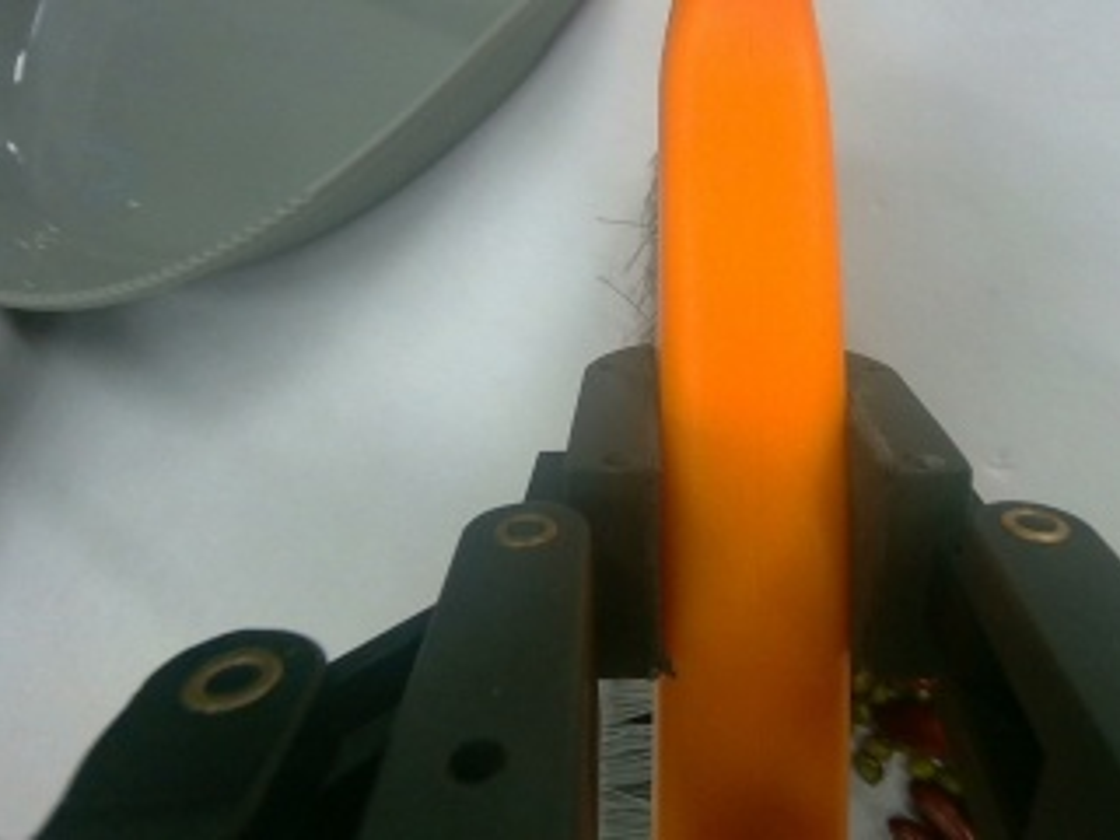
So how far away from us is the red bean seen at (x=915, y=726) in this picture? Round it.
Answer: 13 cm.
